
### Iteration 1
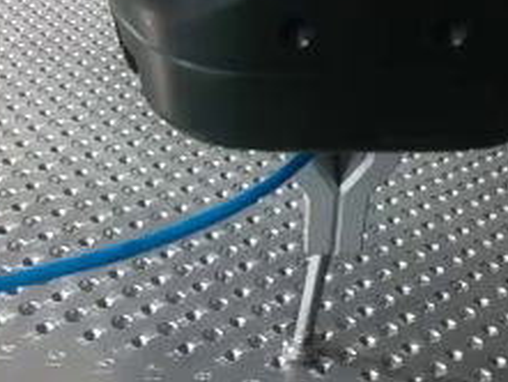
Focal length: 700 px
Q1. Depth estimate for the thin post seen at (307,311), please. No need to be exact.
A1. 0.29 metres

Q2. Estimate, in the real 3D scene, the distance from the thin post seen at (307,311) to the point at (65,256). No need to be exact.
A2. 0.12 metres

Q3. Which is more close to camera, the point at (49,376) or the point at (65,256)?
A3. The point at (49,376)

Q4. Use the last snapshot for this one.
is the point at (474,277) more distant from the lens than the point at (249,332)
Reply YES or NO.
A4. YES


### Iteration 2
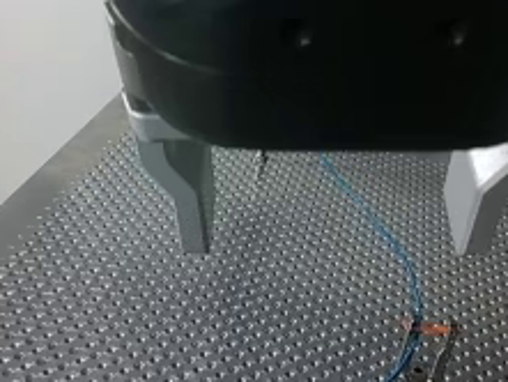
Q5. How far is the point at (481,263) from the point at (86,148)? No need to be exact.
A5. 0.52 metres

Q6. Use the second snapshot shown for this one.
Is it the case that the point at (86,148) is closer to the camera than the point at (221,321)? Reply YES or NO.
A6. NO

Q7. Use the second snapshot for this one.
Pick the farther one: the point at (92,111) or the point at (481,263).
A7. The point at (92,111)

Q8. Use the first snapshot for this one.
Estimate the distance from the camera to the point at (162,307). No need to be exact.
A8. 0.32 metres

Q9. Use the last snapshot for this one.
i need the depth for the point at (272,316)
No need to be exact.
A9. 0.69 metres

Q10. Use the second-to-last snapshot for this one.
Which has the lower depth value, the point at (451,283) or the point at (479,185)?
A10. The point at (451,283)

